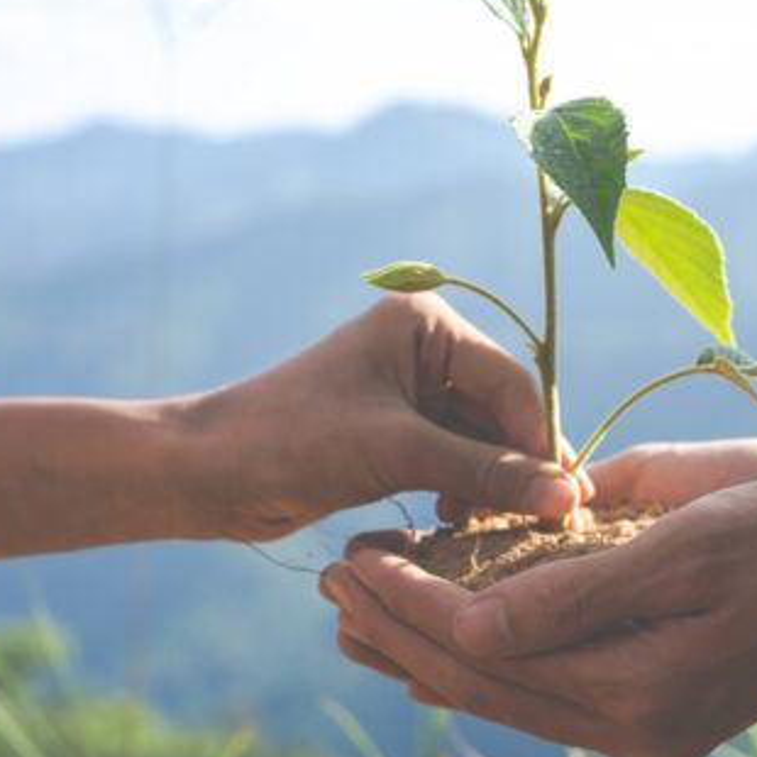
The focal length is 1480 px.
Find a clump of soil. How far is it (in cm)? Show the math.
Location: (523, 543)
Edges: (411, 560), (662, 514)
Size in the image = √((662 − 411)² + (560 − 514)²) = 255 px
Real size ≈ 9.0 cm
Depth = focal length × real size ÷ size in the image = 1480 × 9.0 ÷ 255 = 52.2 cm
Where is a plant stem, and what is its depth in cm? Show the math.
Location: (550, 255)
Edges: (540, 15), (555, 460)
Size in the image = √((555 − 540)² + (460 − 15)²) = 445 px
Real size ≈ 15.2 cm
Depth = focal length × real size ÷ size in the image = 1480 × 15.2 ÷ 445 = 50.6 cm
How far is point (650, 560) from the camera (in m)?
0.430
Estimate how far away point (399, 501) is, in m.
0.546
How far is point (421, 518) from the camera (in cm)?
55.3
